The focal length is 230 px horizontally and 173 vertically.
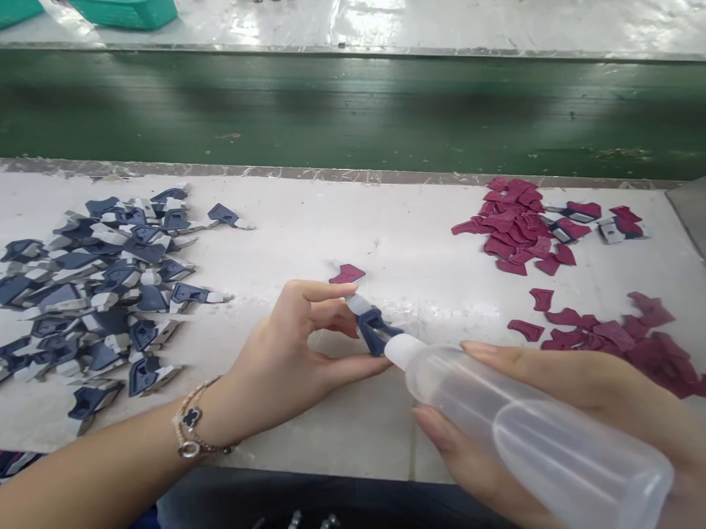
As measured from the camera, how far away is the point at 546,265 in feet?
0.927

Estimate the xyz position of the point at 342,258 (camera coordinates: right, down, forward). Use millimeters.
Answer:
(-14, -9, 275)

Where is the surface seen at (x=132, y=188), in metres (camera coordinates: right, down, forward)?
(-0.311, -0.142, 0.299)

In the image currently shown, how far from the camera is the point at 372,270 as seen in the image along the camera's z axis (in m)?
0.271

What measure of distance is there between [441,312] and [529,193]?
9.36 inches

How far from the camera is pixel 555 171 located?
347 mm

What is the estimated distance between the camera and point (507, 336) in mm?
251

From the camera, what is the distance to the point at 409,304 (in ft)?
0.856

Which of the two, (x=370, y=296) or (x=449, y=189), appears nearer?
(x=370, y=296)

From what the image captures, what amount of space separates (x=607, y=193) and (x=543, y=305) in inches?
9.23

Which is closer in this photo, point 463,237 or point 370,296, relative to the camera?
point 370,296

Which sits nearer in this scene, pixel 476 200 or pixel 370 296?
pixel 370 296

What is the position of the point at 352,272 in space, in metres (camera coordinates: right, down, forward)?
(-0.002, 0.011, 0.249)

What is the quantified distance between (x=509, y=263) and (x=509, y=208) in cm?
9.7

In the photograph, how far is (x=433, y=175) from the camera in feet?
1.080

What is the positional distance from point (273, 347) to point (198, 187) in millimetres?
317

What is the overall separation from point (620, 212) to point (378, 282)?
33.8 centimetres

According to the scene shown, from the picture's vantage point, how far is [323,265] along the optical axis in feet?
0.893

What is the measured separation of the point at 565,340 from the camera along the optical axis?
25.4 cm

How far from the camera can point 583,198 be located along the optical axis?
1.023 feet

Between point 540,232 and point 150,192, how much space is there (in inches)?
20.19
